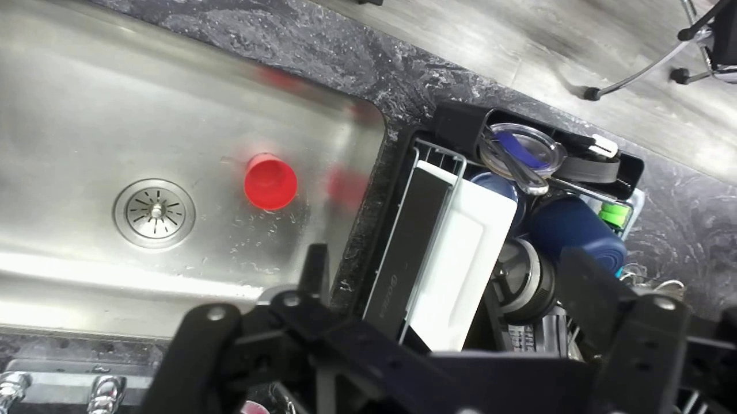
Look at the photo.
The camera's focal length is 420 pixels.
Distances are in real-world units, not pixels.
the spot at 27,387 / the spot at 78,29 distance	461 millimetres.
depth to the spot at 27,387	541 millimetres.
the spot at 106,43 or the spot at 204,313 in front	The spot at 204,313.
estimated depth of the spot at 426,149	513 millimetres.
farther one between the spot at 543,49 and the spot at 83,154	The spot at 543,49.
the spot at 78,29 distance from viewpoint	533 millimetres.
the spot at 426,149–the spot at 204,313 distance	434 millimetres.
